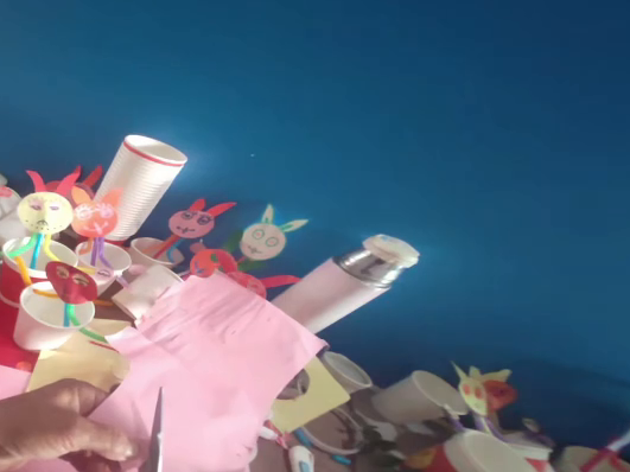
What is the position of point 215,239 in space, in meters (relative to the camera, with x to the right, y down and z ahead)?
(-0.113, 0.002, 0.482)

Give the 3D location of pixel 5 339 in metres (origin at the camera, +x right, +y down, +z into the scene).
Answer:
(-0.267, 0.125, 0.260)

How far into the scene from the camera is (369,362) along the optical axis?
0.577 m

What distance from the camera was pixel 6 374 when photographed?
23.1 centimetres

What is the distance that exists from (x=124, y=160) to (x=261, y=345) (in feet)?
0.935

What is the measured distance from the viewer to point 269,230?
0.470 meters

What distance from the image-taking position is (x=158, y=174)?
390mm

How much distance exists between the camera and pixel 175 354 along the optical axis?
30.7 centimetres

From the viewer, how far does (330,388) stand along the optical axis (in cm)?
45.7

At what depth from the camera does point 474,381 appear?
0.564 m

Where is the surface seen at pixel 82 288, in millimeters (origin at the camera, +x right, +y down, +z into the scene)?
(-167, 51, 251)

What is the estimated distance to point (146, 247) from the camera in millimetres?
464

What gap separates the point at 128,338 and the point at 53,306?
0.340 feet

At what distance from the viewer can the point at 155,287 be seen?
0.386 metres

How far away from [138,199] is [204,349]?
230mm
